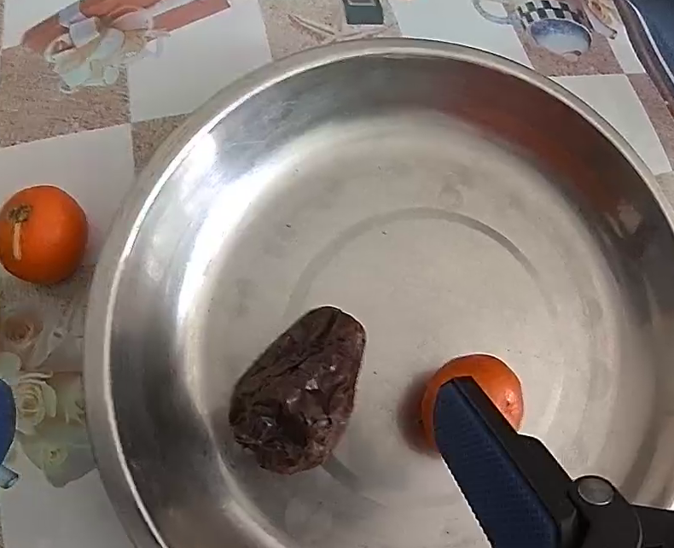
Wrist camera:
Which is closer: the surface at 194,352, the surface at 355,138? the surface at 194,352
Of the surface at 351,252 and the surface at 169,201, which sits deeper in the scene? the surface at 351,252
The surface at 194,352 from the surface at 351,252, distance? (Unit: centimeters) roughly 6.8 cm
Work out how far the surface at 330,61 is from the camera's viewpoint. (Unit: centimeters) roughly 18.3 cm
How far does the surface at 515,175 lie from the point of view of this shot? (Unit: centimeters) roughly 21.3 cm
What's the camera depth reading for the surface at 444,178? (Unit: centimeters) roughly 21.0 cm
Roughly how far is the surface at 355,138 from the surface at 169,201 in the actual scene? (Unit: centimeters) roughly 8.0 cm
